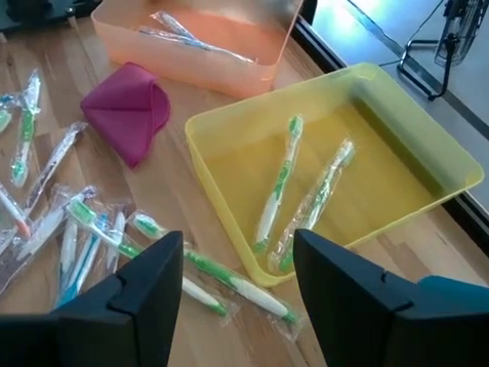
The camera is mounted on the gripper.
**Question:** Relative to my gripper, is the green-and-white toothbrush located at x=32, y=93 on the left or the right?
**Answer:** The green-and-white toothbrush located at x=32, y=93? left.

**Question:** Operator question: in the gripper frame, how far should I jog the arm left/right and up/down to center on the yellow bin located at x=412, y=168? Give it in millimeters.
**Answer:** The gripper should go 225 mm to the right and 64 mm down.

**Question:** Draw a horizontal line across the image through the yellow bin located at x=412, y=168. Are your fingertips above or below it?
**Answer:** In the image, the fingertips are below the yellow bin located at x=412, y=168.

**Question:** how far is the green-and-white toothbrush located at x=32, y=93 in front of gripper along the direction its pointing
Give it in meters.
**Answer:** About 0.35 m along the axis.

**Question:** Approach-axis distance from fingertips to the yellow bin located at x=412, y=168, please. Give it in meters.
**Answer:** About 0.28 m.

